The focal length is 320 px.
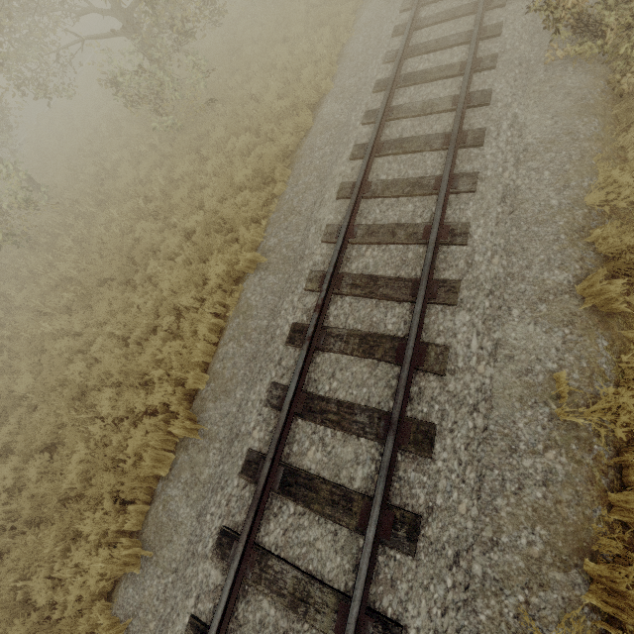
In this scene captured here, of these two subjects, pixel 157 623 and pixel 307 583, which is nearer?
pixel 307 583

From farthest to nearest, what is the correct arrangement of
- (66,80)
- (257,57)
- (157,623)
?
(66,80), (257,57), (157,623)

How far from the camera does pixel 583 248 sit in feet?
14.6

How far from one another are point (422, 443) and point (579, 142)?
5362 millimetres

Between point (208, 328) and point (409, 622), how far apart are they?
5.48 meters

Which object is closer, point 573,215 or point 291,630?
point 291,630

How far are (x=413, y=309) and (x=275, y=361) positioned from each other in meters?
2.34

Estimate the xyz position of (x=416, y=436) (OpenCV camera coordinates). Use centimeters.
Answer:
(125, 149, 396)

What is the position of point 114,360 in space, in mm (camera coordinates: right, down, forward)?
(-4556, 969, 7129)

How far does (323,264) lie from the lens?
5746 mm

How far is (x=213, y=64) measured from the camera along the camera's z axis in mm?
11805

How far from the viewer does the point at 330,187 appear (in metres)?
6.55

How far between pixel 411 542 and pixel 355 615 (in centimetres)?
92

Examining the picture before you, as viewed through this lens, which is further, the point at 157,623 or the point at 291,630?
the point at 157,623

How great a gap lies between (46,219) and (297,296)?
1122cm

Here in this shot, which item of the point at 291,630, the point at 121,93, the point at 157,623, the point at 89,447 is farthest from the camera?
the point at 121,93

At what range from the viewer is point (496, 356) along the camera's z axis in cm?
420

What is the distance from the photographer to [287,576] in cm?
385

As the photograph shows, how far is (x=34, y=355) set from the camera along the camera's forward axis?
28.9 ft

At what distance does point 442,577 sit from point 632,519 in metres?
2.03

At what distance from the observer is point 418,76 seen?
6.87 m

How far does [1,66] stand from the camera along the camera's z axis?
30.1 ft

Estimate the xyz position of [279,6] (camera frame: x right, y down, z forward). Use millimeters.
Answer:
(-1514, -12659, 12922)
